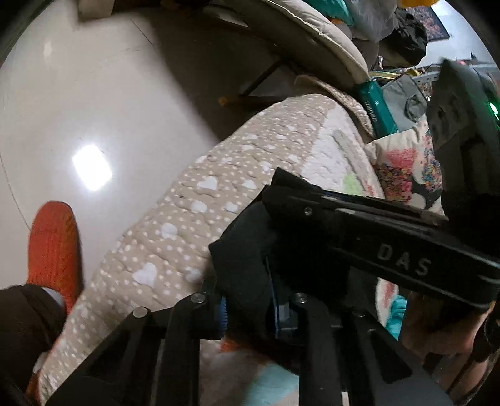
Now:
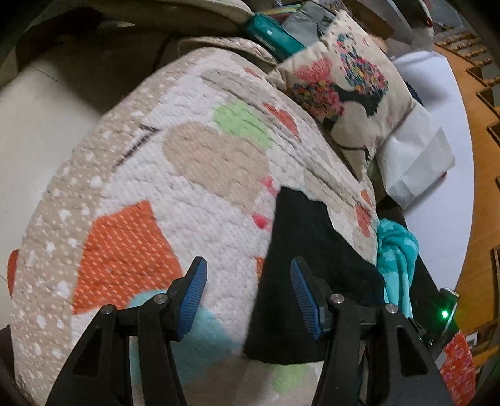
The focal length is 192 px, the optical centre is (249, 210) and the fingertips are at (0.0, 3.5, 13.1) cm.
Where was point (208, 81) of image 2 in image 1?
[336, 142]
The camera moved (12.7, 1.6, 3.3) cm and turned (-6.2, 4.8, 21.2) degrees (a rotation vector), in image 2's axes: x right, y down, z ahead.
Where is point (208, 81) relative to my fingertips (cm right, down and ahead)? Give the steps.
Match in image 1: (336, 142)
Lens distortion: too large to triangulate
Depth ≈ 23.6 cm
Right of the camera ≈ -6.1 cm
Down from the camera ≈ -19.3 cm
Offset = (right, down, depth) - fingertips = (-6.1, -19.3, 23.6) - (0.0, 3.5, 13.1) = (-6.1, -22.8, 10.5) cm
Is that point where the fingertips would close? no
